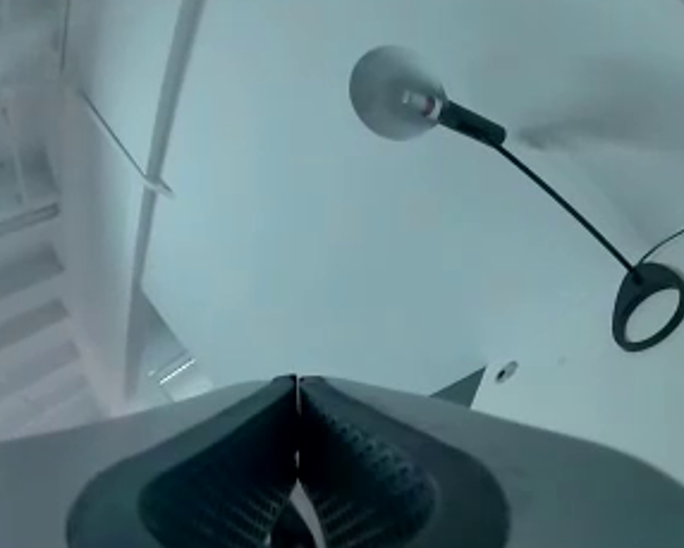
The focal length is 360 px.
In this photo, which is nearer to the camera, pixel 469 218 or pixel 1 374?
pixel 469 218

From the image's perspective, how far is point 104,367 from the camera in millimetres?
3735

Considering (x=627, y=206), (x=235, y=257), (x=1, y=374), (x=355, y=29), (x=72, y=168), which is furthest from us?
(x=1, y=374)

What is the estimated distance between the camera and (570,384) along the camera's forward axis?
570 millimetres

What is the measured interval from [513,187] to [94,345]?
14.400ft

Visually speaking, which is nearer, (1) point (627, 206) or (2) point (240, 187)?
(1) point (627, 206)

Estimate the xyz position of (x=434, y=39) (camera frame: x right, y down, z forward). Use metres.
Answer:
(0.190, -0.443, 0.598)

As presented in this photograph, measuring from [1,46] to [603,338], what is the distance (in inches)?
97.43

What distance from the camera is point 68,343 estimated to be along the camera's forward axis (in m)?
3.986

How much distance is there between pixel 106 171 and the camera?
1567 mm

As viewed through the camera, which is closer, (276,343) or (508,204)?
(508,204)

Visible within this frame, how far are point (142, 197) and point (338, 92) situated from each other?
3.628ft

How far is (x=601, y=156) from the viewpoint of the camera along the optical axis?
1.808 feet

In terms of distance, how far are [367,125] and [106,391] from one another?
5.364m

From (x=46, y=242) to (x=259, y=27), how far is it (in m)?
3.365

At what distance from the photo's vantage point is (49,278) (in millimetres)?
3088

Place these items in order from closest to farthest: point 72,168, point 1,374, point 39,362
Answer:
point 72,168
point 1,374
point 39,362

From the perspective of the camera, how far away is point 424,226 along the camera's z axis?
32.10 inches

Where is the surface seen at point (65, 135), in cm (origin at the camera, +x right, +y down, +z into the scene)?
(-168.5, -78.4, 171.1)

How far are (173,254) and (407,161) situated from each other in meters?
1.275

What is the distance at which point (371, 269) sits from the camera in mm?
962

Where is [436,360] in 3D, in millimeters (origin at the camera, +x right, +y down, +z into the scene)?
(254, 235, 985)

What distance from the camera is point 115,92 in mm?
1210
